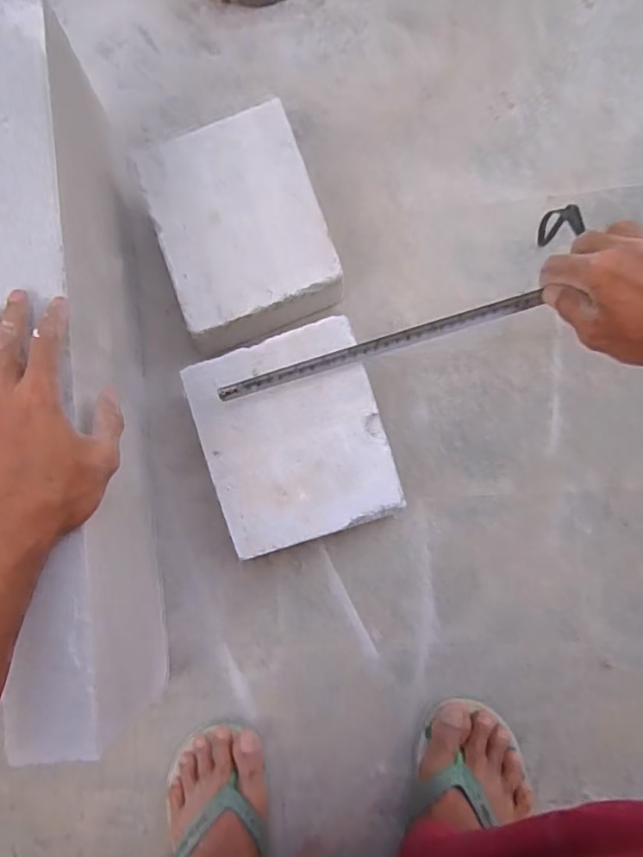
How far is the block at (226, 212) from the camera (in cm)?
56.2
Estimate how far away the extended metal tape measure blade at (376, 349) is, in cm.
48.9
